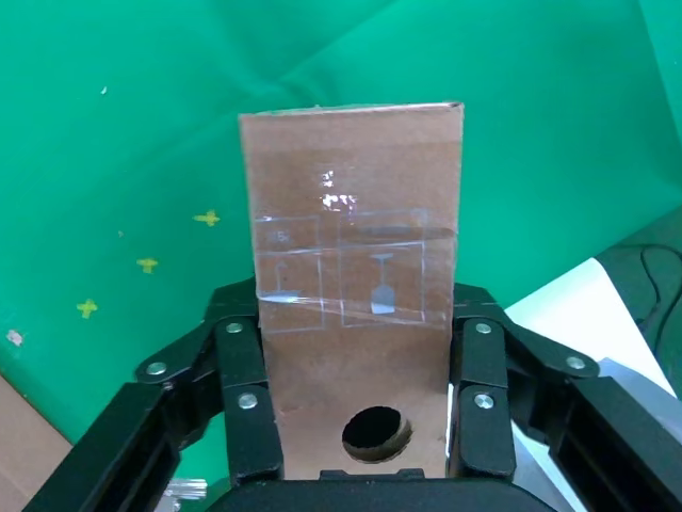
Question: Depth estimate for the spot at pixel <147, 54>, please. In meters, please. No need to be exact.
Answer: 0.30 meters

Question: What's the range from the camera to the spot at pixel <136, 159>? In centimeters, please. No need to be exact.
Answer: 32 centimeters

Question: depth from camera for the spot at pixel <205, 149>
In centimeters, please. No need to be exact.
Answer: 33 centimeters

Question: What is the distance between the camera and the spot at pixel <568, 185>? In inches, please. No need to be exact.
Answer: 16 inches

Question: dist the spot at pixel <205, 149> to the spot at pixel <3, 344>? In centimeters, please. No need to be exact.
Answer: 22 centimeters

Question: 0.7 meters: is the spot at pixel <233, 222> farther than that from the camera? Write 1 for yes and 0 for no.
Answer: 0

